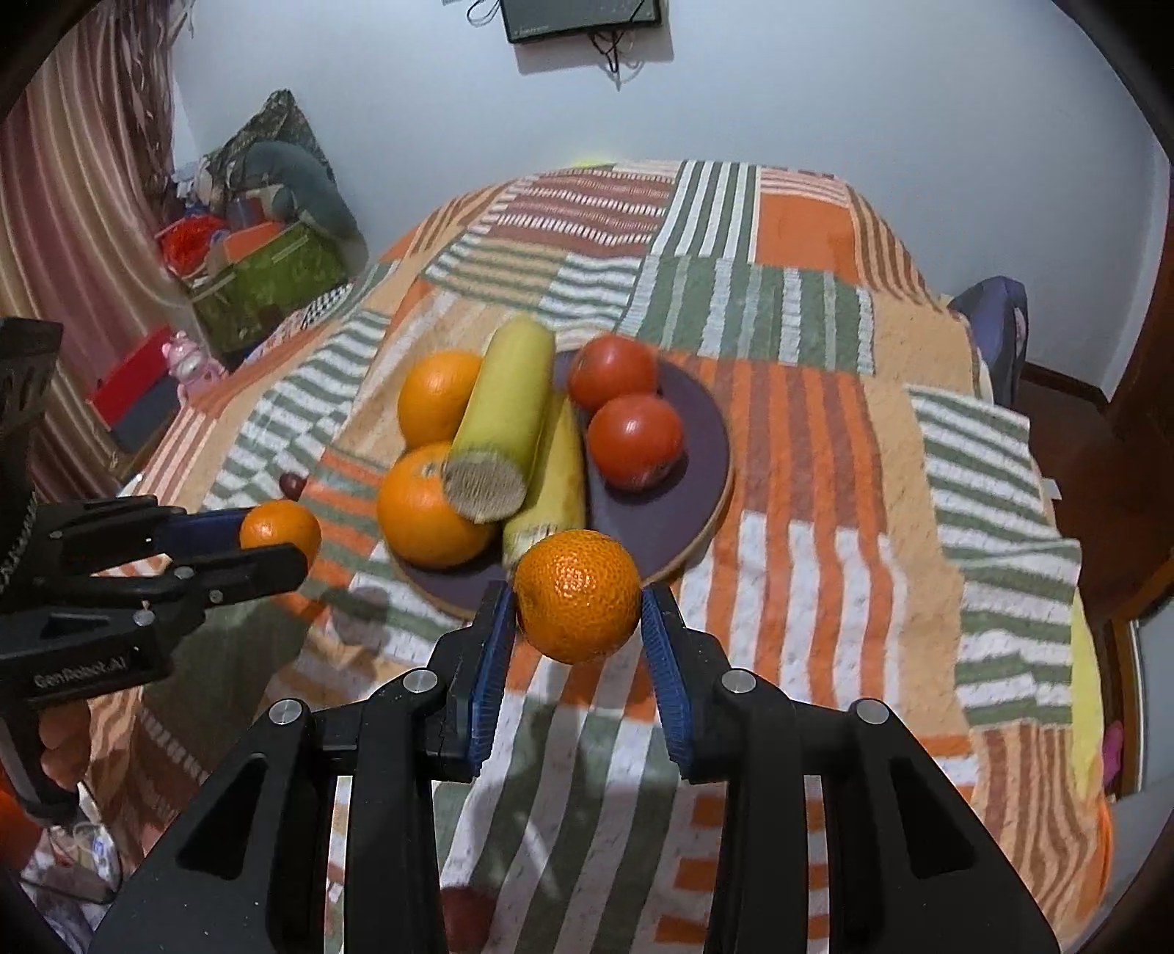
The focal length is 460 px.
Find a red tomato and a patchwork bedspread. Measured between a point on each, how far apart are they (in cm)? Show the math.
Red tomato: pixel (633, 435), depth: about 20.2 cm
Patchwork bedspread: pixel (886, 555), depth: about 17.5 cm
Gap across the image: about 13.2 cm
Depth gap = 20.2 - 17.5 = 2.7 cm
Distance = sqrt(gap across the image^2 + depth gap^2) = sqrt(13.2^2 + 2.7^2) = 13.5 cm
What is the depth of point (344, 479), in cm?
26.5
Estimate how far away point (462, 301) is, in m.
0.379
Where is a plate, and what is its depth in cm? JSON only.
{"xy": [666, 521], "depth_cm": 19.9}
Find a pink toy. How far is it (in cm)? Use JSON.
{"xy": [197, 372], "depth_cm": 70.2}
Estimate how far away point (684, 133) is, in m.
0.908
